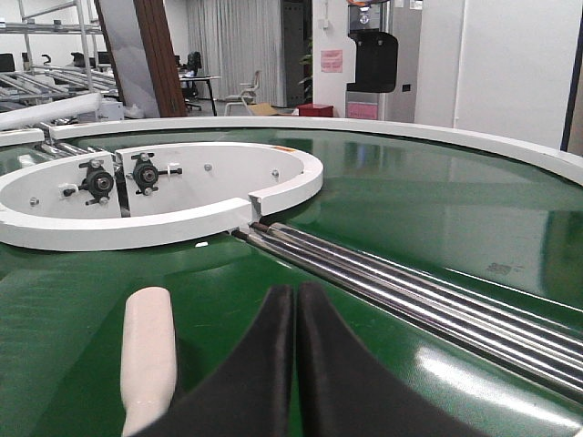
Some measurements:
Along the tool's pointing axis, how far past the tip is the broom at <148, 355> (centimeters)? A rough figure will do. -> 16 centimeters
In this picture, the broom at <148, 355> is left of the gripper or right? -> left
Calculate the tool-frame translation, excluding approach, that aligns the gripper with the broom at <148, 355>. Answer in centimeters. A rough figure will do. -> 10 centimeters to the left / 15 centimeters down
